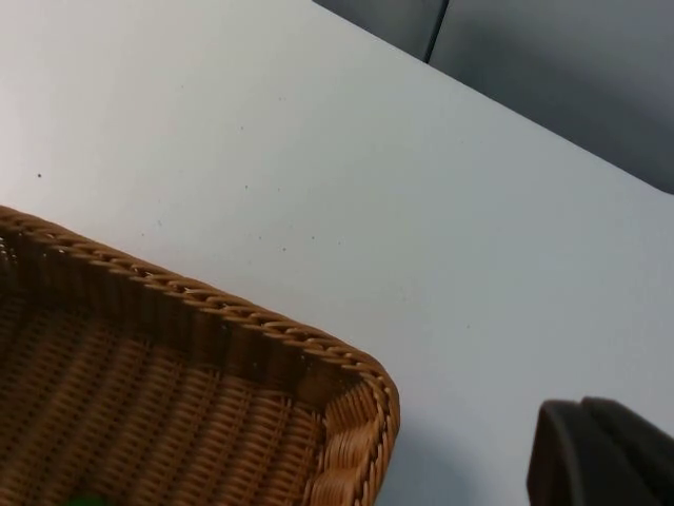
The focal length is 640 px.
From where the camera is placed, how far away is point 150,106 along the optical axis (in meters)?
0.500

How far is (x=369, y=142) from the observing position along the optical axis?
508mm

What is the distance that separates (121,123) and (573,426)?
457 millimetres

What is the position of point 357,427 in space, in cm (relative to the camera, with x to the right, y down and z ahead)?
(1.3, 9.2, 38.0)

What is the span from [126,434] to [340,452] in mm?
133

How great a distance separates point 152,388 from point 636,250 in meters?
0.370

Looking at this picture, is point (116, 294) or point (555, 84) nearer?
point (116, 294)

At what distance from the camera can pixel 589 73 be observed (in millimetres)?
543

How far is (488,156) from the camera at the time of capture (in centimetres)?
51.5

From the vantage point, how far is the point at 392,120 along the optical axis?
51.8 cm

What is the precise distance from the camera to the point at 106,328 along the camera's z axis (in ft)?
1.394

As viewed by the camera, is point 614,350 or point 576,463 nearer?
point 576,463

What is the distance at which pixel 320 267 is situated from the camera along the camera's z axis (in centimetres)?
46.7

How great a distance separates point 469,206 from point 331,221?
109 millimetres

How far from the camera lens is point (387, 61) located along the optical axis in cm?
53.8

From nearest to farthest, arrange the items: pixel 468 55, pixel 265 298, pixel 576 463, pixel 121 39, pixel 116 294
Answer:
pixel 576 463, pixel 116 294, pixel 265 298, pixel 121 39, pixel 468 55

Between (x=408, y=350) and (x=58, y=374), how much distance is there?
231 millimetres

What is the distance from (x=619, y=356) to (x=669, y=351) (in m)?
0.039

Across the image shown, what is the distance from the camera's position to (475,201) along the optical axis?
0.499 m

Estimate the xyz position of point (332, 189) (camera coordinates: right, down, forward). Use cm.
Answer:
(-0.3, -6.3, 49.1)

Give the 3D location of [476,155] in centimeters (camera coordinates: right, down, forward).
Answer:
(11.2, -9.3, 51.4)

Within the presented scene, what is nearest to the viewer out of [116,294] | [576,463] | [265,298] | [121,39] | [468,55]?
[576,463]
